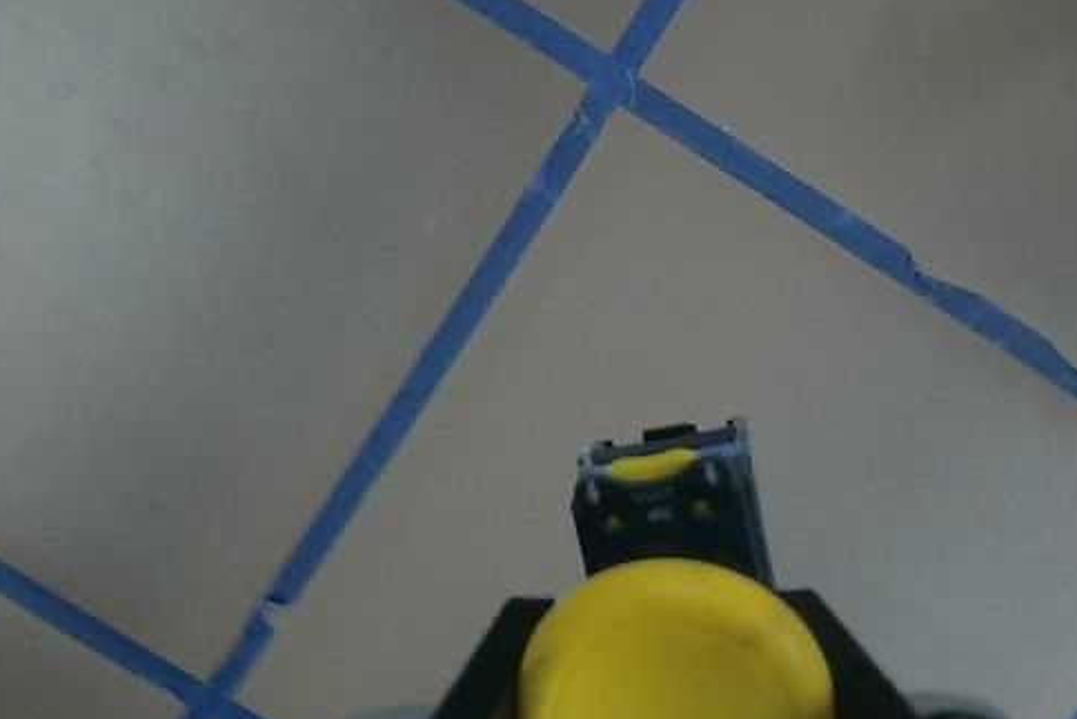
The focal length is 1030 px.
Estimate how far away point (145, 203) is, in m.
0.322
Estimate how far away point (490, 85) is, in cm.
31.3
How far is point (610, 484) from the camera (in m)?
0.166
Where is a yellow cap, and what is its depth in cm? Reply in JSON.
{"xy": [677, 688], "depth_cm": 12.9}
